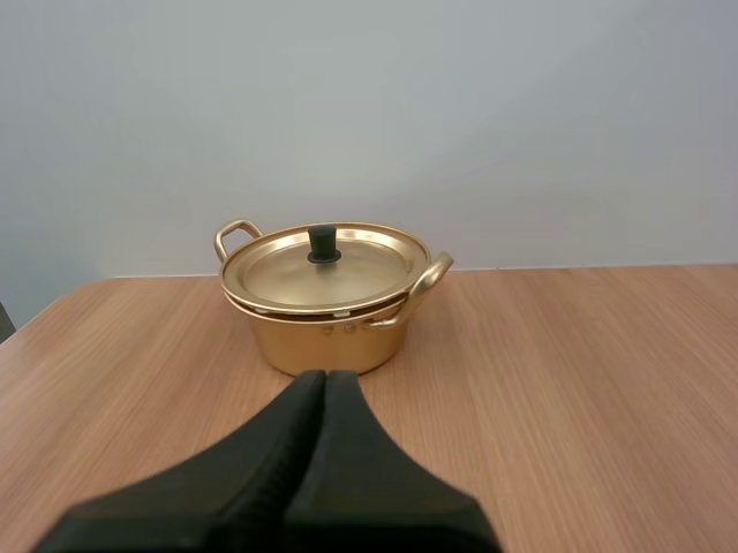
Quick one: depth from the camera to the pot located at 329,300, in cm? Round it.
31cm
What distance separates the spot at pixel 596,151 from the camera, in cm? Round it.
44cm
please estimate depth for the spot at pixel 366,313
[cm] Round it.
30cm
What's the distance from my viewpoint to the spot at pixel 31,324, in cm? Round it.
44cm
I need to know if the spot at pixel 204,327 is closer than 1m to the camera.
yes
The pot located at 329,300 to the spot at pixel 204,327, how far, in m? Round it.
0.17m
